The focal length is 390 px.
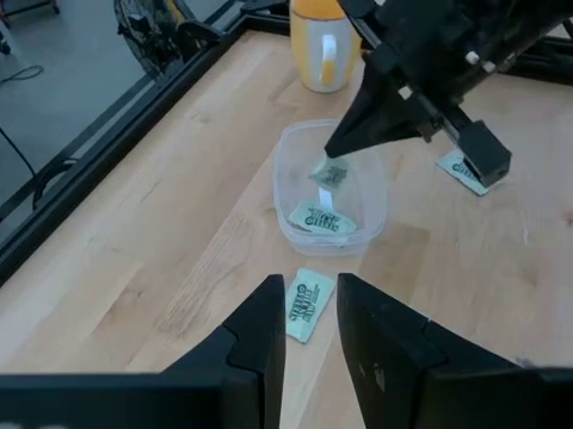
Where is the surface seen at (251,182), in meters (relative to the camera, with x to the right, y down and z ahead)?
(-0.038, -0.033, 0.411)

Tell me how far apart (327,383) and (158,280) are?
0.559 ft

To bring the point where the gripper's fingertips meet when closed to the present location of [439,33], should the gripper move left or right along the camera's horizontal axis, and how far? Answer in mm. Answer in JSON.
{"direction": "right", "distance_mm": 78}

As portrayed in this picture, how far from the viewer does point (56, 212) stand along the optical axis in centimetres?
38.5

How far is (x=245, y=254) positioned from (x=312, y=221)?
0.232 ft

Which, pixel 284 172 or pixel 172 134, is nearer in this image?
pixel 284 172

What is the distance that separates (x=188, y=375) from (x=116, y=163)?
447 millimetres

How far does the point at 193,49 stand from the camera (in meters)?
0.57

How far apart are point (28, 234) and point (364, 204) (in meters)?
0.33

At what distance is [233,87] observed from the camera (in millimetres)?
516

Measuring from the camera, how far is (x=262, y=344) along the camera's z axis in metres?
0.07

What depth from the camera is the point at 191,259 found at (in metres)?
0.36

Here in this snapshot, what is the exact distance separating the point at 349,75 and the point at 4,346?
0.45 metres

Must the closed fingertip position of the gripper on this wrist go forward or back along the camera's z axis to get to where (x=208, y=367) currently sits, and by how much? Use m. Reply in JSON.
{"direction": "back", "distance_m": 0.052}

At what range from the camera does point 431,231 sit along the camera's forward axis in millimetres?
364

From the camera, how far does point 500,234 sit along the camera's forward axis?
14.12 inches

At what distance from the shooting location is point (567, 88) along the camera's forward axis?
0.48 meters

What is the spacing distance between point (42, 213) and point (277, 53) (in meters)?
0.38

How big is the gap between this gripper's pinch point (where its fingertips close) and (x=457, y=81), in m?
0.19

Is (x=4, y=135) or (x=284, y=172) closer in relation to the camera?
(x=284, y=172)

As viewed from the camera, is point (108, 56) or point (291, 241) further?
point (108, 56)

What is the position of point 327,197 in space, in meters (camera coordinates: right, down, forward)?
(0.040, -0.017, 0.387)

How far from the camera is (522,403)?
0.04m

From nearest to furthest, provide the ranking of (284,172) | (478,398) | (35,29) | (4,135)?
(478,398), (284,172), (4,135), (35,29)

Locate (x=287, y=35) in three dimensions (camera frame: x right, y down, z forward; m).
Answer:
(0.000, -0.273, 0.589)

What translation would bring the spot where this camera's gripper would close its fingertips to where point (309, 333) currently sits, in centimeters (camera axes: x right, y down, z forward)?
(1.2, 7.5, 19.8)

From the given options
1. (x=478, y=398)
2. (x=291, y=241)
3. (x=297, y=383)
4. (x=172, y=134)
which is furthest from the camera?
(x=172, y=134)
